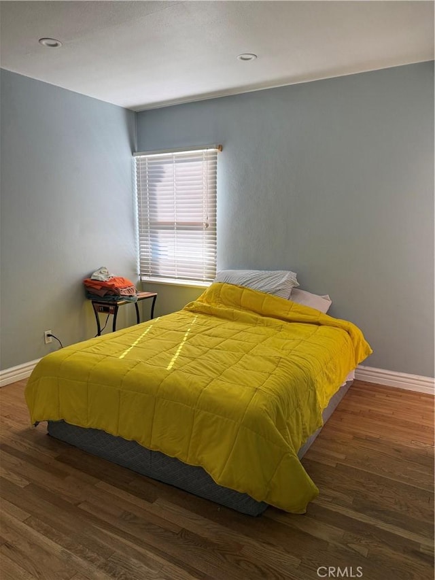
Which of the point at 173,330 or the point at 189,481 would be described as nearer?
the point at 189,481

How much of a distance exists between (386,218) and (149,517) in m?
2.71

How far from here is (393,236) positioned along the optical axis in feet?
10.7

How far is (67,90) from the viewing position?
3676 millimetres

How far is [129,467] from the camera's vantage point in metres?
2.24

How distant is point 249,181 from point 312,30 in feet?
4.93

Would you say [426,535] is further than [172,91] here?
No

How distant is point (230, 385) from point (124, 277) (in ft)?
8.78

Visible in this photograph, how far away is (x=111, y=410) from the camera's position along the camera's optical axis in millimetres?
2182

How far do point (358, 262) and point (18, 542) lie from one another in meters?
2.94

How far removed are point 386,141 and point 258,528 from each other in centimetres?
287

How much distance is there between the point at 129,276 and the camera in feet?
15.0

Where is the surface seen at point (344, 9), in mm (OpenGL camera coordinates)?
(697, 1543, -2256)

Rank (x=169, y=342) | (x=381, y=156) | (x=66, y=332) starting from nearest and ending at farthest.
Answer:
(x=169, y=342)
(x=381, y=156)
(x=66, y=332)

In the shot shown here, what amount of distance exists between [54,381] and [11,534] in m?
0.82

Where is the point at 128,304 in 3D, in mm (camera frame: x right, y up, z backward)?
(-985, -165, -4523)

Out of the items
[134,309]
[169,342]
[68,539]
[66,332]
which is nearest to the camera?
[68,539]

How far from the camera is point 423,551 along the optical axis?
1693mm

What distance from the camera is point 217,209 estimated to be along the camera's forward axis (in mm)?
4086

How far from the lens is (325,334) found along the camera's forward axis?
296 cm

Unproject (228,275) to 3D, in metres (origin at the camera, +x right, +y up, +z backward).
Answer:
(0.10, 0.13, -3.81)

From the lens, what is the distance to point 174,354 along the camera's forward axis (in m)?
2.49

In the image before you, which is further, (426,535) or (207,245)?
(207,245)
